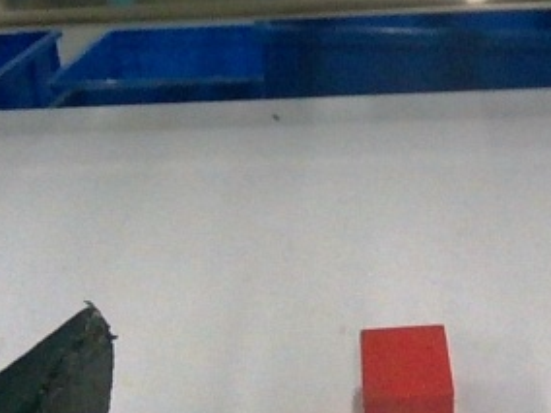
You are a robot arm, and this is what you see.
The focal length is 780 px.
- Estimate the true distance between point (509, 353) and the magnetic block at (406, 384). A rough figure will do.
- I get 76 millimeters.
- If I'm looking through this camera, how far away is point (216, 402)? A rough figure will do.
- Depth: 354 millimeters.
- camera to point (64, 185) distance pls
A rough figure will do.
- 506 millimeters or so.
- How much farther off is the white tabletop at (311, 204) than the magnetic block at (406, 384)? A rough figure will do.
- By about 158 millimeters.
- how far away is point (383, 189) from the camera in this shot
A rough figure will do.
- Depth: 462 millimeters.
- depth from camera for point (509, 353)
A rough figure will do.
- About 351 millimeters from the camera.
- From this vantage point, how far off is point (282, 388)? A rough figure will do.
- Estimated at 354 millimeters.
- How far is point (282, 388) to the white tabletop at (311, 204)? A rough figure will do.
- Around 134 millimeters, point to point.
